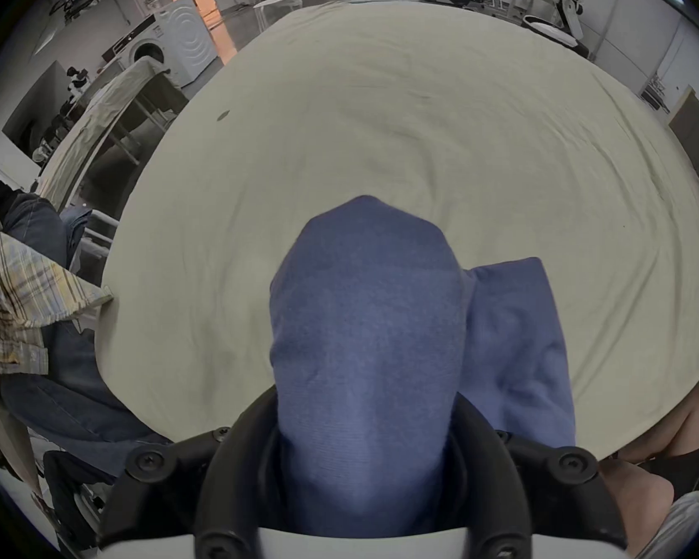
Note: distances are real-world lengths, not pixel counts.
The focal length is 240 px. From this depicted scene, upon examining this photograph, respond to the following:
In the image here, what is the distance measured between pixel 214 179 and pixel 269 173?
0.217 ft

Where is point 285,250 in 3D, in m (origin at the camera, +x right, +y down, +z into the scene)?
(-0.049, -0.021, 0.174)

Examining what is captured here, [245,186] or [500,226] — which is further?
[245,186]

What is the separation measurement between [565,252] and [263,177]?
11.24 inches

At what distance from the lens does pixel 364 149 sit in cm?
19.3

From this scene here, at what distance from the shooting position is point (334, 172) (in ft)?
0.62

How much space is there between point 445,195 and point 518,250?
0.08 m

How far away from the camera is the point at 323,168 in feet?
0.63

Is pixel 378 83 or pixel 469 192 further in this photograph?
pixel 378 83

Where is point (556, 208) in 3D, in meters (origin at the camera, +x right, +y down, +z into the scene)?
(0.198, -0.068, 0.161)

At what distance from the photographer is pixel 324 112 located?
0.700 feet

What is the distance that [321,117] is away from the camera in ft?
0.69

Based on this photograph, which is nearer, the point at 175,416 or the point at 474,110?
the point at 175,416

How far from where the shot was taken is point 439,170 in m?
0.18

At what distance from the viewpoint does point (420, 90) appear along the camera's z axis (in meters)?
0.21

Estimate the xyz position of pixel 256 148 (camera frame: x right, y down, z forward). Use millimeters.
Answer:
(-98, -134, 209)

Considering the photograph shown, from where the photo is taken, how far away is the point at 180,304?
0.573 ft

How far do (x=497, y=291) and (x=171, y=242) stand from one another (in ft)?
0.94

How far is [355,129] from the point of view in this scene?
7.93 inches

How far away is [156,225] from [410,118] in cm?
29.6

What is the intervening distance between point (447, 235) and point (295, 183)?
0.13 m
